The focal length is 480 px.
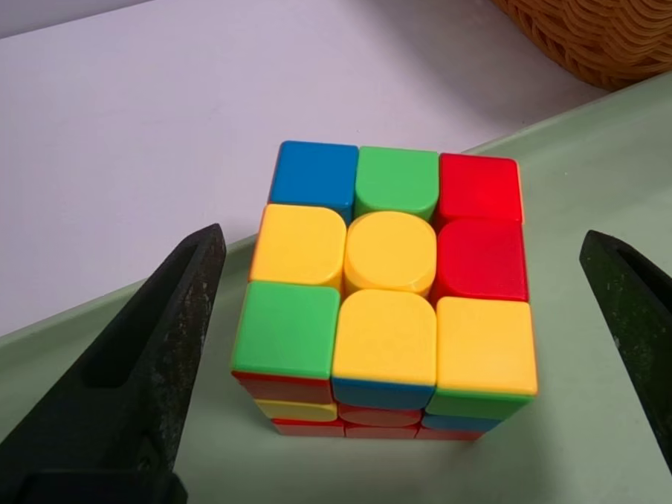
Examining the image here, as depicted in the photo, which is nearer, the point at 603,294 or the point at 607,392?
the point at 603,294

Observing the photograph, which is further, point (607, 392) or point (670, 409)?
point (607, 392)

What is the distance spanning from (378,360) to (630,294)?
0.184ft

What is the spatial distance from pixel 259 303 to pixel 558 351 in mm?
98

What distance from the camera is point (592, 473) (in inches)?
4.86

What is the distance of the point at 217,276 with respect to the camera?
119mm

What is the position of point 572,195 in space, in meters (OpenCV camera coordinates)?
(0.088, -0.021, 0.173)

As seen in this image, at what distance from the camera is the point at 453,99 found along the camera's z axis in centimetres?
20.7

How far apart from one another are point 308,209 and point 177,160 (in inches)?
4.28

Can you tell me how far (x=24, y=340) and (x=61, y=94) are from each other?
4.84 inches

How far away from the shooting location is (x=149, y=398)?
7.8 cm

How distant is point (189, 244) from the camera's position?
111 millimetres

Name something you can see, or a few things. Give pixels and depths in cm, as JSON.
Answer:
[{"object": "multicoloured puzzle cube", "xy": [386, 291], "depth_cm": 9.3}]

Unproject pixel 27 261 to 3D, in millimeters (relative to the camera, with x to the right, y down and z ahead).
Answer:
(-106, 3, 171)

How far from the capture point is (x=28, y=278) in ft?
0.548

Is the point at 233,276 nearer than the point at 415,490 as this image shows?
No

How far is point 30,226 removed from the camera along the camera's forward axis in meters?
0.179

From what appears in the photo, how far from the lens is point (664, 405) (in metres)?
0.085
